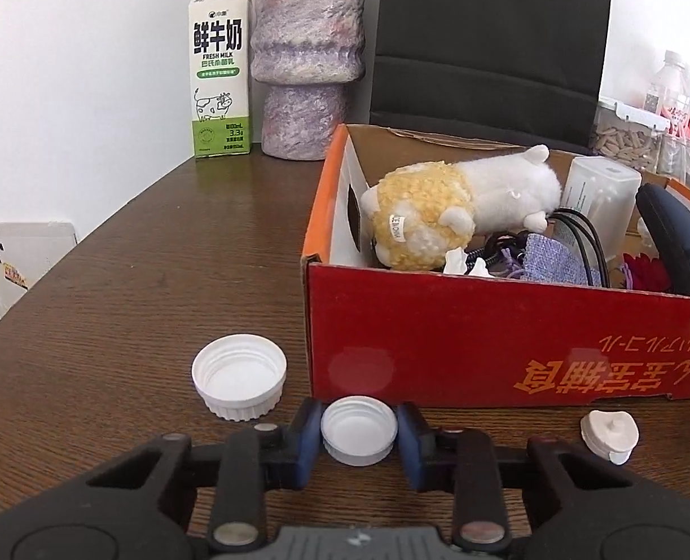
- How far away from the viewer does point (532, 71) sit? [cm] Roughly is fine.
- Roughly 39cm from the viewpoint.
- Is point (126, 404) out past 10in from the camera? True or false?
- false
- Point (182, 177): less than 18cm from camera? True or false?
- false
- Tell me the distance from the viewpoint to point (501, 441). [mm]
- It's roughly 162mm from the lens.
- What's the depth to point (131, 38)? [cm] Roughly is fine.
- Roughly 51cm.
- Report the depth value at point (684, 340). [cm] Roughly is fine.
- Its depth is about 15cm.
